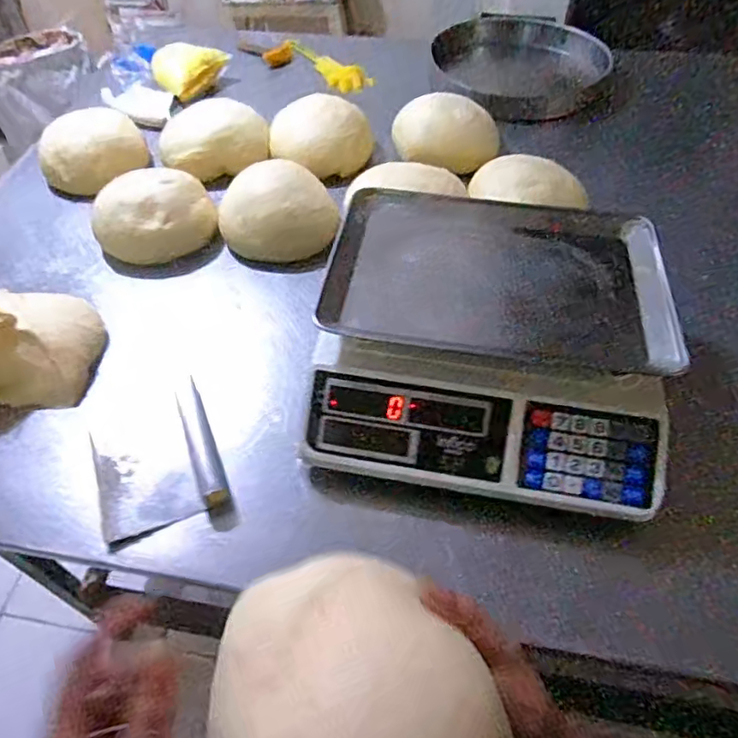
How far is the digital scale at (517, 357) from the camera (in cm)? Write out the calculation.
Opposite edges: (315, 308), (686, 372)
Physical size ~ 38.6 cm
Size in pixels = sqrt((686 - 315)**2 + (372 - 308)**2) = 376 px
Focal length ~ 560 px
Distance = focal length * physical size / size in pixels = 560 * 38.6 / 376 = 57.5 cm
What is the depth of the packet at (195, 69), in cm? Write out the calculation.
Opposite edges: (151, 62), (229, 62)
Physical size ~ 14.3 cm
Size in pixels = 229 - 151 = 78 px
Distance = focal length * physical size / size in pixels = 560 * 14.3 / 78 = 102.7 cm
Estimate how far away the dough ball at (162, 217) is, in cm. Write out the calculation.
Opposite edges: (90, 217), (217, 217)
Physical size ~ 16.8 cm
Size in pixels = 217 - 90 = 127 px
Distance = focal length * physical size / size in pixels = 560 * 16.8 / 127 = 74.1 cm
